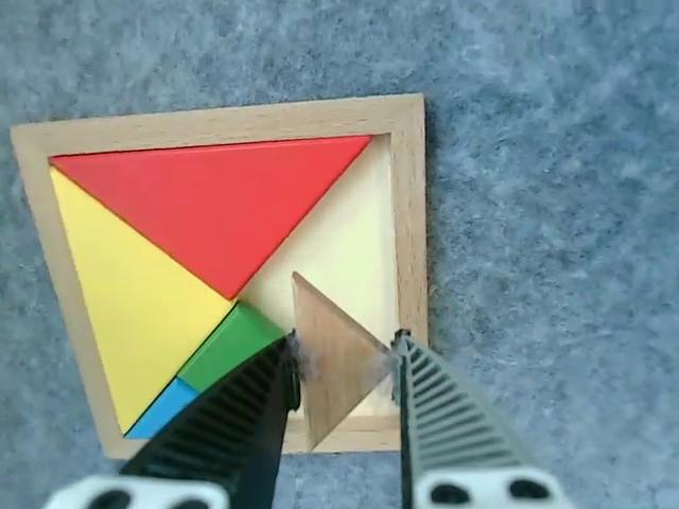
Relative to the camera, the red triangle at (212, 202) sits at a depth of 14.5cm.
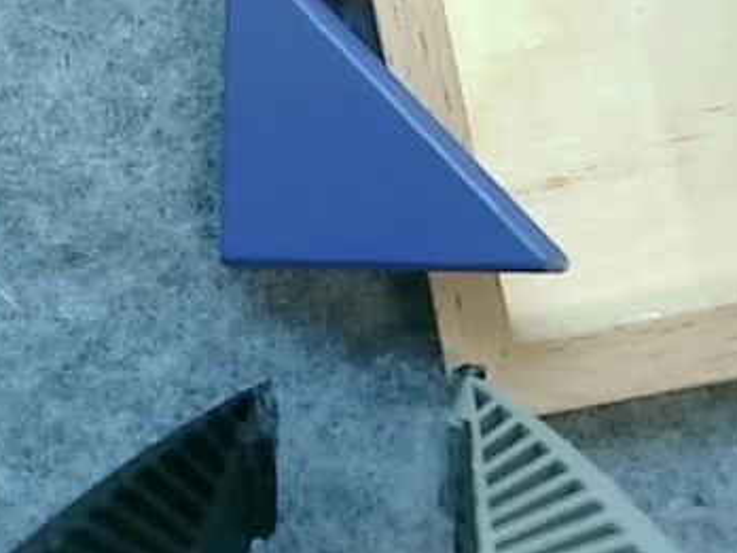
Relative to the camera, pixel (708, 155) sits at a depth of 13.5cm.
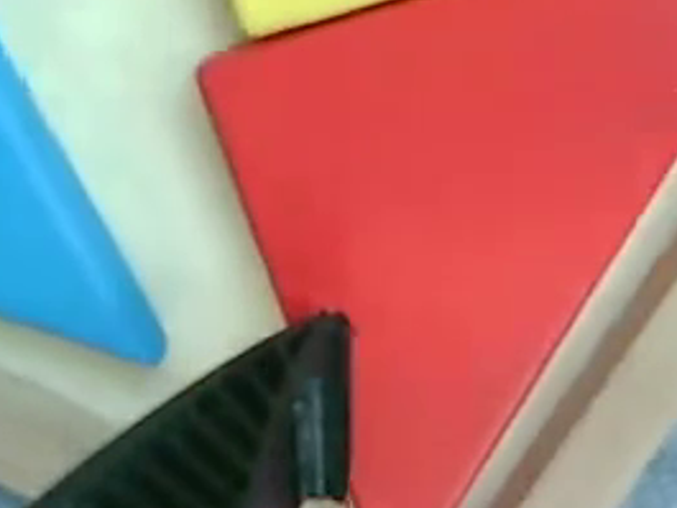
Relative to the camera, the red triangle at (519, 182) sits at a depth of 12.0cm.
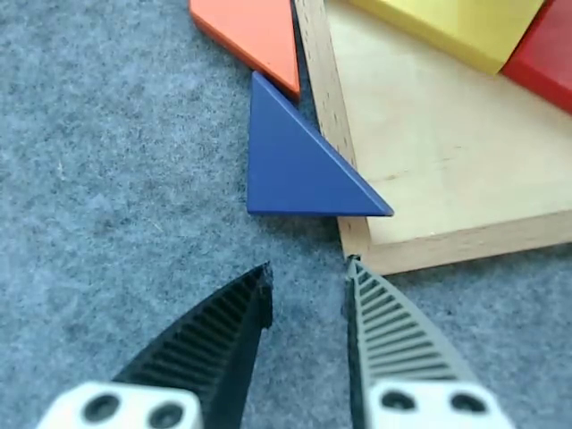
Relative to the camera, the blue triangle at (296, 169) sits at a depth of 12.3cm.
